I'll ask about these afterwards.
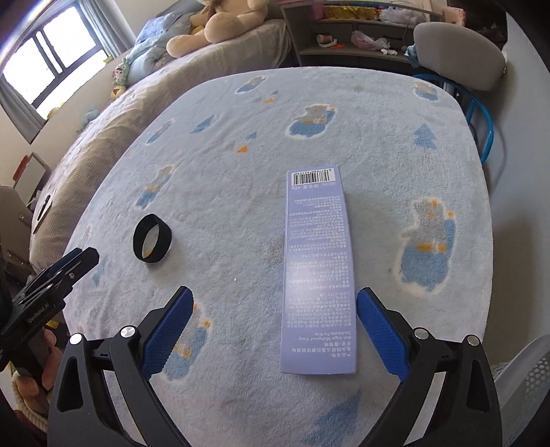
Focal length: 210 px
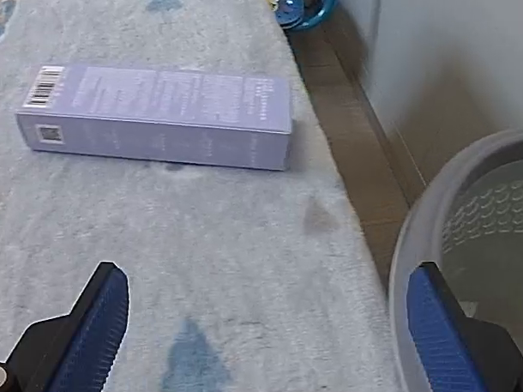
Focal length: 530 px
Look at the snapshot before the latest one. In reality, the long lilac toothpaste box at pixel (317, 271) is 0.043 m wide.
